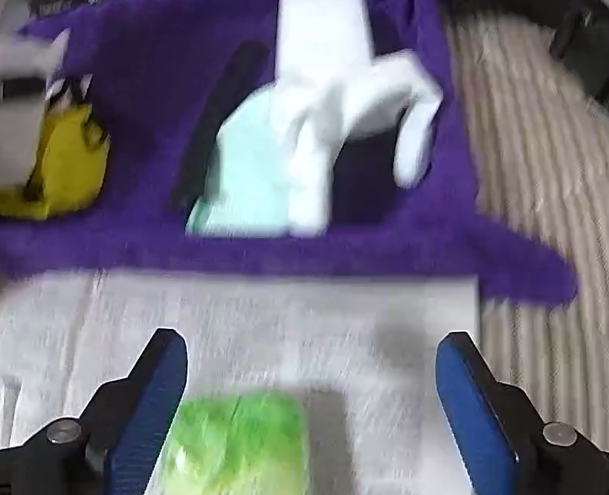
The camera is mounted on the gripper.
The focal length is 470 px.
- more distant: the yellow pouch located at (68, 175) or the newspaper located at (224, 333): The yellow pouch
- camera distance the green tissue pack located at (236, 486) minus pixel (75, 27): -16 centimetres
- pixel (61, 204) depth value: 23 centimetres
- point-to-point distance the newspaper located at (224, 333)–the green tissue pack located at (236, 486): 7 centimetres
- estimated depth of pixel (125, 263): 21 centimetres
